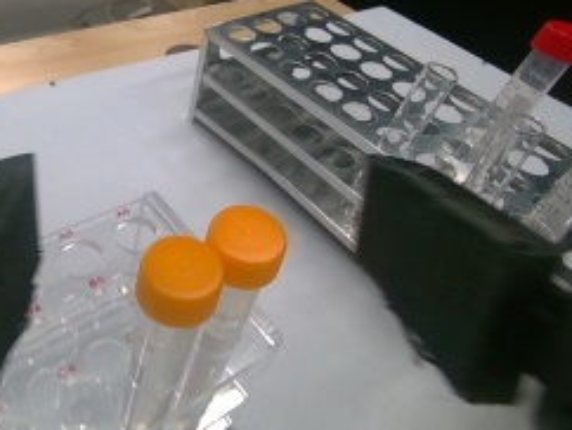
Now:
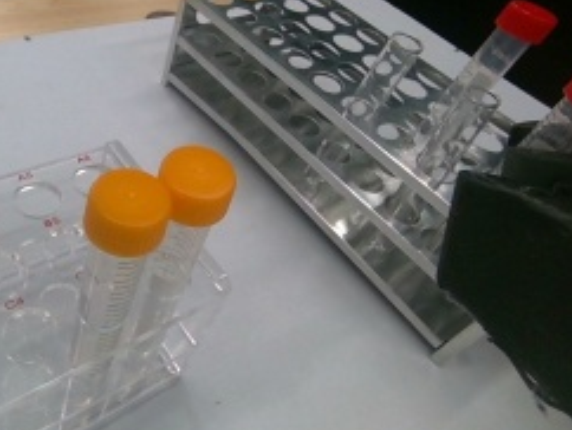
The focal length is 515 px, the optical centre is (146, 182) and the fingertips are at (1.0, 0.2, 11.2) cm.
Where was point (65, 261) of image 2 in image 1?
[111, 320]
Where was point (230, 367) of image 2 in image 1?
[282, 416]
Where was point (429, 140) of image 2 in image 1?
[472, 168]
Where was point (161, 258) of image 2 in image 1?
[213, 320]
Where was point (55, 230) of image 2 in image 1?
[100, 289]
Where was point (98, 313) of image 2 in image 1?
[151, 378]
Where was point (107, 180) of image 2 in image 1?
[157, 250]
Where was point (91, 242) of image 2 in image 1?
[142, 310]
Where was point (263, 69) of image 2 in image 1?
[290, 102]
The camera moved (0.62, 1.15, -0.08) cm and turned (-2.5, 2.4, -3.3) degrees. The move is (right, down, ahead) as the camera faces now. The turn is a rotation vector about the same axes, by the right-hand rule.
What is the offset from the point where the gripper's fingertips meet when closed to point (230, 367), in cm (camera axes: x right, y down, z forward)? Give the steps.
In image 1: (282, 416)
Lens distortion: small
With the camera's turn undone = (282, 416) rotated by (2.5, -2.4, 3.3) degrees = (244, 394)
Shift in y = 394 - 367 = 27 px
Pixels from centre = 394 - 182 = 212 px
Depth = (focal length × move down - pixels from centre × move ahead) / shift = (515 × 1.15 - 212 × (-0.08)) / 27 = (592.25 - (-16.96)) / 27 = 609.21 / 27 = 22.6 cm
Right of the camera = (x - centre x) × depth / focal length = (230 - 146) × 22.6 / 515 = 3.7 cm
Down from the camera = (y - centre y) × depth / focal length = (367 - 182) × 22.6 / 515 = 8.1 cm
From the fingertips = (right, down, depth) - fingertips = (3.7, 8.1, 22.6) - (1.0, 0.2, 11.2) = (2.7, 7.9, 11.4) cm
Between the fingers? no
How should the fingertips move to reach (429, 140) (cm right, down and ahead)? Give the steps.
In image 1: (472, 168)
Lens distortion: small
With the camera's turn undone = (472, 168) rotated by (2.5, -2.4, 3.3) degrees = (444, 164)
Shift in y = 164 - 140 = 24 px
Pixels from centre = 164 - 182 = -18 px
Depth = (focal length × move down - pixels from centre × move ahead) / shift = (515 × 1.15 - (-18) × (-0.08)) / 24 = (592.25 - 1.44) / 24 = 590.81 / 24 = 24.6 cm
Right of the camera = (x - centre x) × depth / focal length = (429 - 146) × 24.6 / 515 = 13.5 cm
Down from the camera = (y - centre y) × depth / focal length = (140 - 182) × 24.6 / 515 = -2.0 cm
From the fingertips = (right, down, depth) - fingertips = (13.5, -2.0, 24.6) - (1.0, 0.2, 11.2) = (12.5, -2.2, 13.4) cm
Between the fingers? no
